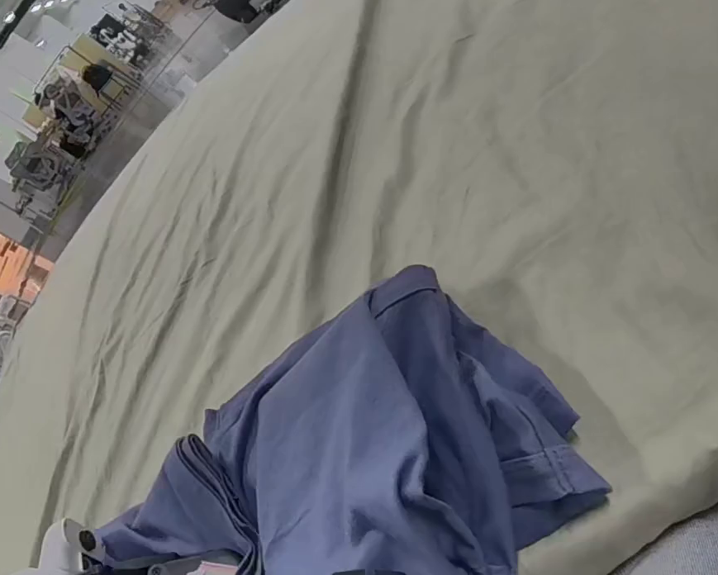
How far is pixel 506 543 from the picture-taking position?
0.469 feet

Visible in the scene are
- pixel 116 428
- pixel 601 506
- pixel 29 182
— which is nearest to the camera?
pixel 601 506

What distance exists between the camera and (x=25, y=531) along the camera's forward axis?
1.640 feet

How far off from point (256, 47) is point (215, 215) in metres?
0.546

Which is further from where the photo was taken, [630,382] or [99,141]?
[99,141]

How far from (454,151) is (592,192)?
112 mm

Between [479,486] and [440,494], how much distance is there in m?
0.014

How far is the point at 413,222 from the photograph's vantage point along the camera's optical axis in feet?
0.987

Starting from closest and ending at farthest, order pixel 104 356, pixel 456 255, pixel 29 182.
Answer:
pixel 456 255 < pixel 104 356 < pixel 29 182

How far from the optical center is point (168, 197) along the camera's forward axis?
2.197 feet

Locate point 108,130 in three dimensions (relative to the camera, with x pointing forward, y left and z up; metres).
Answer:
(5.915, 3.469, 2.349)

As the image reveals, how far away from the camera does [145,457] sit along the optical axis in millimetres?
358

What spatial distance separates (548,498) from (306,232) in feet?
0.869

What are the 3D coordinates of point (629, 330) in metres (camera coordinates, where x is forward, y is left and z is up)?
(0.181, -0.116, -0.014)

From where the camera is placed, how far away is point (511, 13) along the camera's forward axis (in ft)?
1.231

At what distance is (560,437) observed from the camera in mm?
167

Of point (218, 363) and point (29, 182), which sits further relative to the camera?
point (29, 182)

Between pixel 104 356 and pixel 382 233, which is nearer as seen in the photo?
pixel 382 233

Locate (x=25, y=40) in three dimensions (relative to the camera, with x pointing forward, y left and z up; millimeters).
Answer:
(5447, 4936, 4047)

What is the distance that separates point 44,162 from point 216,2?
12.144ft

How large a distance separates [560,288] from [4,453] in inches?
41.15

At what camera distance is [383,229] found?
0.315 m

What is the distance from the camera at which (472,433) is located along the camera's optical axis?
16.4 centimetres
